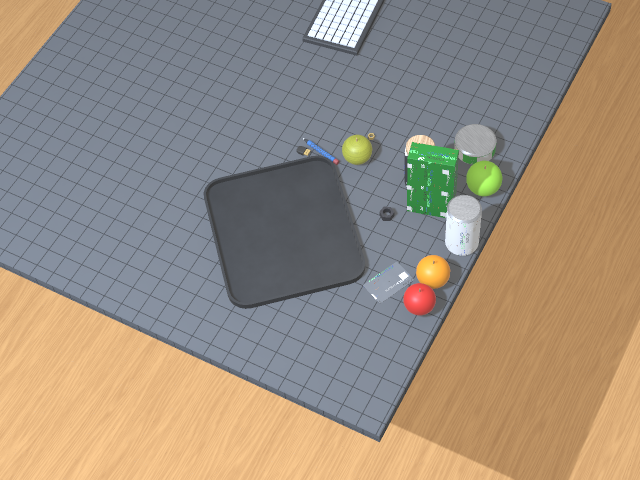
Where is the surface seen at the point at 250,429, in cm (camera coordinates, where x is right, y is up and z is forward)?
(-17.5, -47.8, 309.7)

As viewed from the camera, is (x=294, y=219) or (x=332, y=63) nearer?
(x=294, y=219)

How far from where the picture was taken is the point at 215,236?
2447 millimetres

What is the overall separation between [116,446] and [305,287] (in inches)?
37.74

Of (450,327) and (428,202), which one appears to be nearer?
(428,202)

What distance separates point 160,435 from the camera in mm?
3102

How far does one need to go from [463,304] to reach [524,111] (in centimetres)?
80.1

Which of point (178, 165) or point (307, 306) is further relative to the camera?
point (178, 165)

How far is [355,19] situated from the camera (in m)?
2.741

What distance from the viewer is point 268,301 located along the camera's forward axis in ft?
7.756

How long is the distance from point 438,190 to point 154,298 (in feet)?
1.942

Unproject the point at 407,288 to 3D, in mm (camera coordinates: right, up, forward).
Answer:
(166, -92, 2327)

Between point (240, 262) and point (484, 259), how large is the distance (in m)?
1.091

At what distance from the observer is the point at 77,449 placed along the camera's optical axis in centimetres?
309.4

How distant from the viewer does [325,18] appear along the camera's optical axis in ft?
9.013

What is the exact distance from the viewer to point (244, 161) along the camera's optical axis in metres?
2.563

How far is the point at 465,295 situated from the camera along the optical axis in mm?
3274
